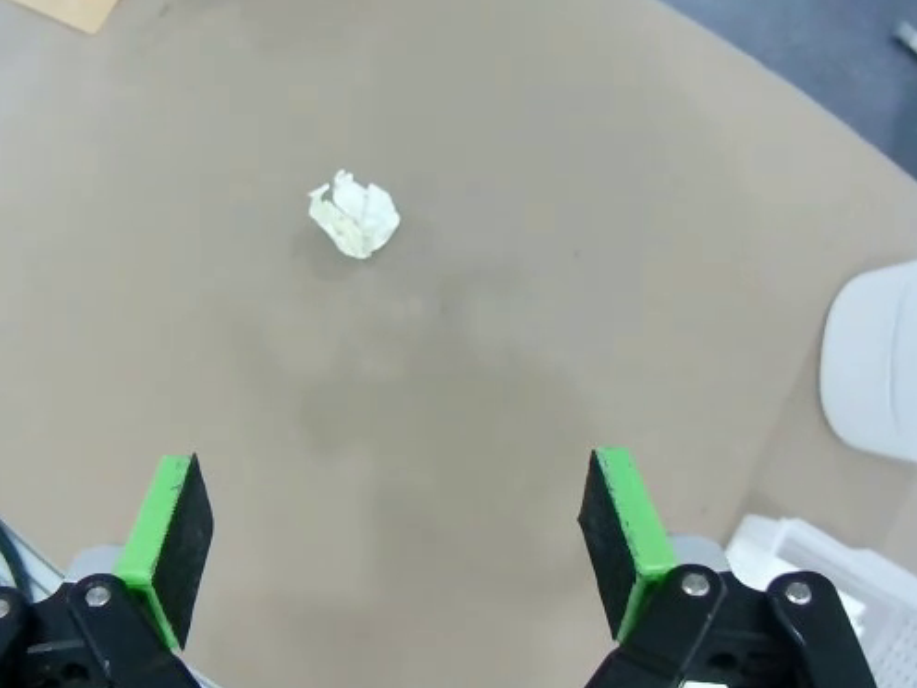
Edge to edge, the small white scrap seen at column 355, row 215 spans 52 mm.
Checking the white round bin against the small white scrap seen at column 355, row 215, the one with less depth is the white round bin.
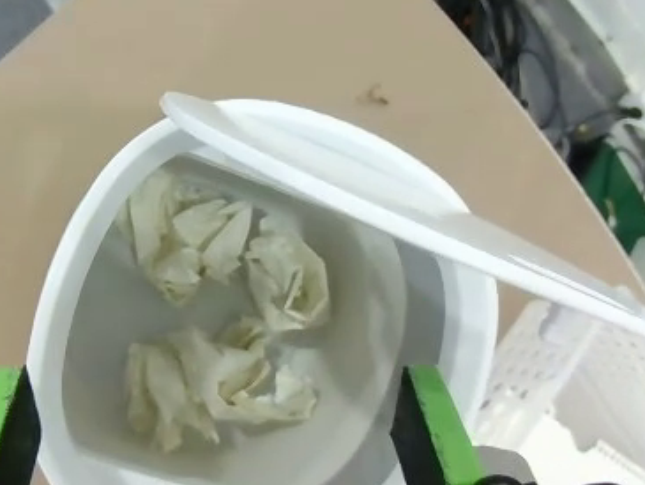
Checking the white bin seen at column 417, row 282 against the small white scrap seen at column 288, row 285, the one with less depth is the white bin.
